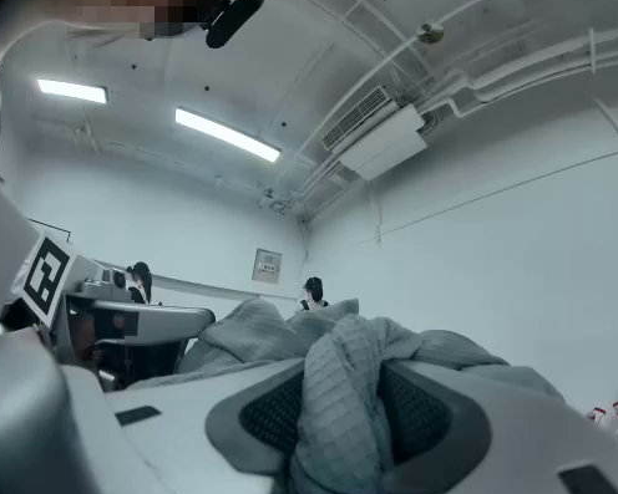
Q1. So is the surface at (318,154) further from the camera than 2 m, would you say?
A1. yes

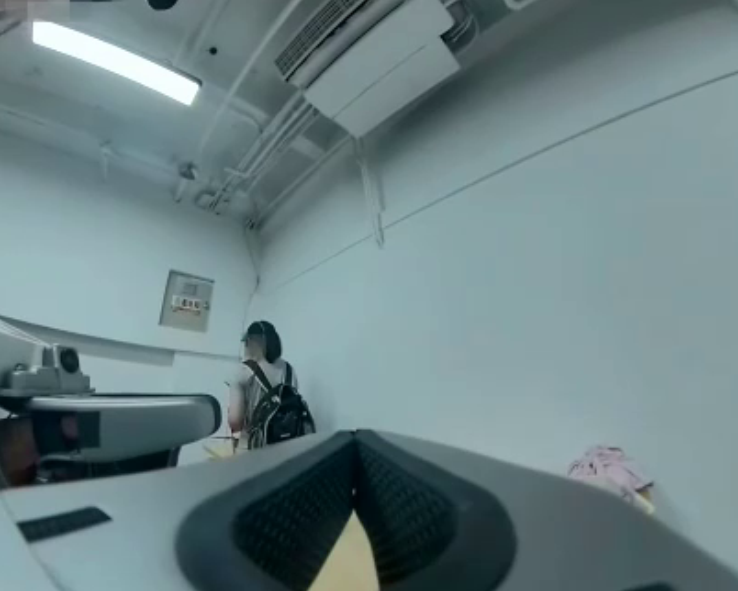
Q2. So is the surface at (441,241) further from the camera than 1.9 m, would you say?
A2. no

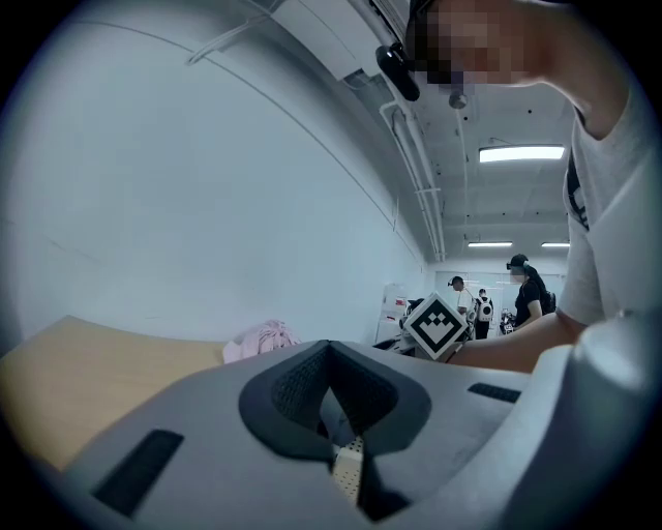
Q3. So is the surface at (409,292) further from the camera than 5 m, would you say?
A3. no

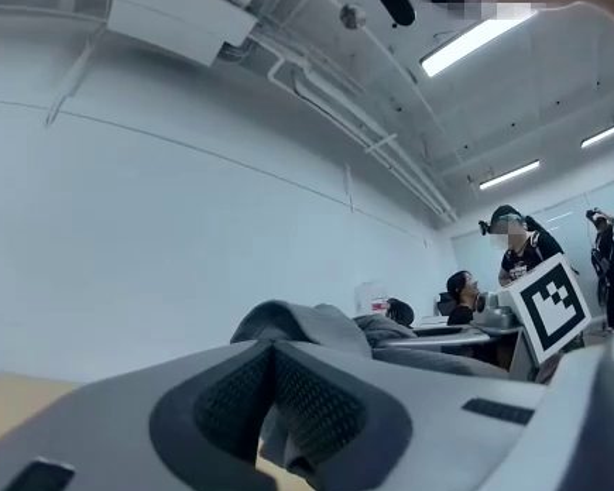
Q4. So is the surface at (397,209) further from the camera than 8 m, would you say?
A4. no

